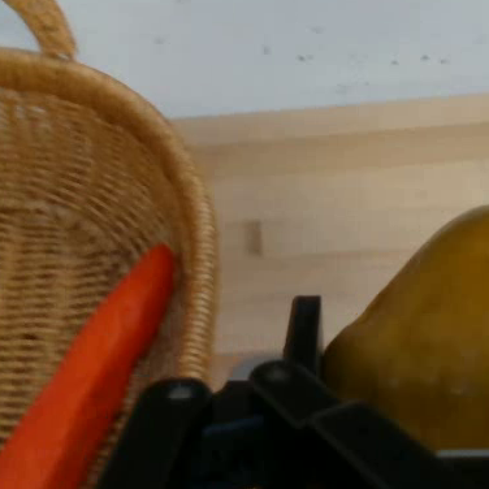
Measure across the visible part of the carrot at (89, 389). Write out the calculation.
Actual size ≈ 3.1 cm
Endpoints: (58, 369), (120, 410)
Size in pixels = √((120 - 58)² + (410 - 369)²) = 74 px
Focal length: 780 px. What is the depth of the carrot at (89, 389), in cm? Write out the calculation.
Distance = focal length · actual size / size in pixels = 780 · 3.1 / 74 = 32.7 cm
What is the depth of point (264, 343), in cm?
36.2
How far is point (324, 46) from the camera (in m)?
0.478
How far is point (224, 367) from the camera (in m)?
0.358
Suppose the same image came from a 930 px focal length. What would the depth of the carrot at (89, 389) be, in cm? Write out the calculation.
Distance = focal length · actual size / size in pixels = 930 · 3.1 / 74 = 39.0 cm
